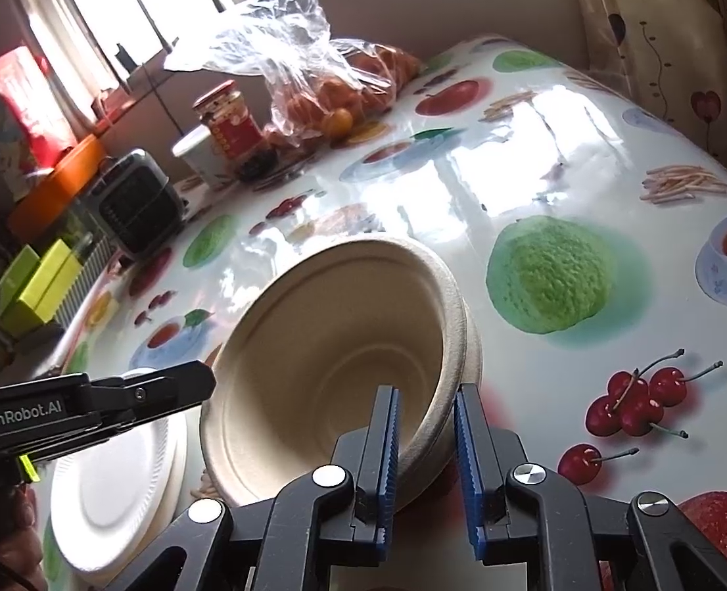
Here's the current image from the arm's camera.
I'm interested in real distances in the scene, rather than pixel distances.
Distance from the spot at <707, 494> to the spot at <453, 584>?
0.107 m
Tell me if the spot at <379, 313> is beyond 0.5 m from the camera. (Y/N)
N
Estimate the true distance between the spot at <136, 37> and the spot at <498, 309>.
0.886 m
